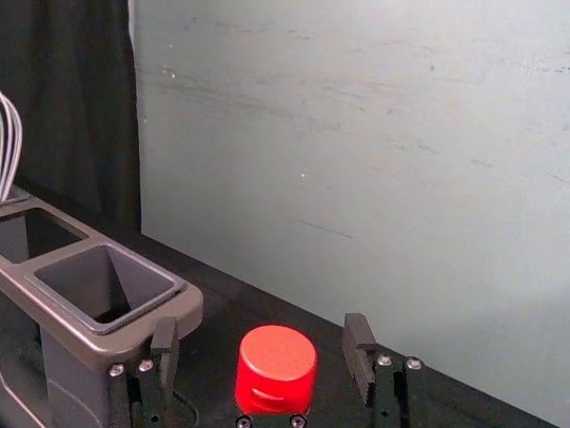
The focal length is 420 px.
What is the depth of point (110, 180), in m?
1.00
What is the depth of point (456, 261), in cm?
64.7
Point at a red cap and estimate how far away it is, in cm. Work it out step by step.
Location: (277, 363)
Opposite edges: (237, 369), (317, 373)
Size in the image = sqrt((317 - 237)^2 + (373 - 369)^2) = 80 px
Actual size ≈ 2.9 cm
Depth = focal length * actual size / size in the image = 420 * 2.9 / 80 = 15.2 cm
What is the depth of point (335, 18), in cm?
66.3
